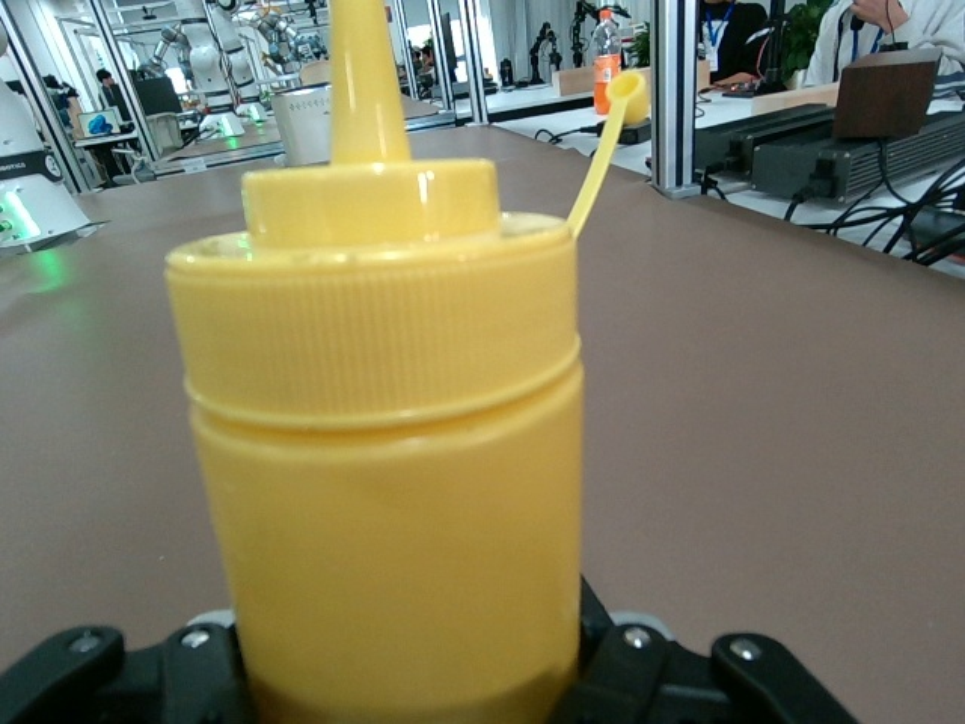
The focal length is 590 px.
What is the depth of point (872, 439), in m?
0.283
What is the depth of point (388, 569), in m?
0.084
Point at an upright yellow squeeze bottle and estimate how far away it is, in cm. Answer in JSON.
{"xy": [392, 453], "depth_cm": 7.9}
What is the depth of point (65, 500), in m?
0.329
